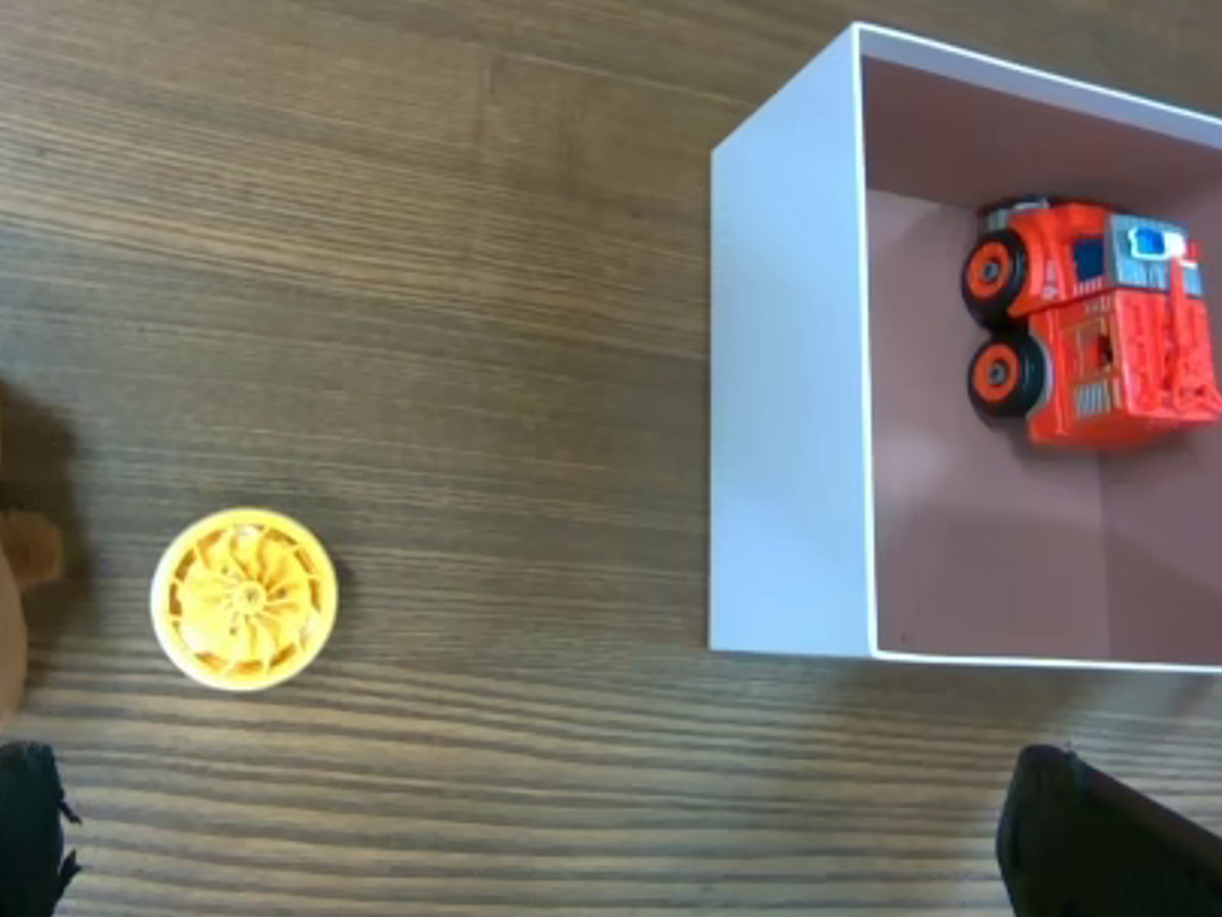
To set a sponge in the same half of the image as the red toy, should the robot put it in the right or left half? right
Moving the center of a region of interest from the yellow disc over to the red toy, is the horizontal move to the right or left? right
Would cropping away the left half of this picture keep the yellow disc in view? no
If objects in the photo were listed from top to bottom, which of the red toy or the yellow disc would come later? the yellow disc
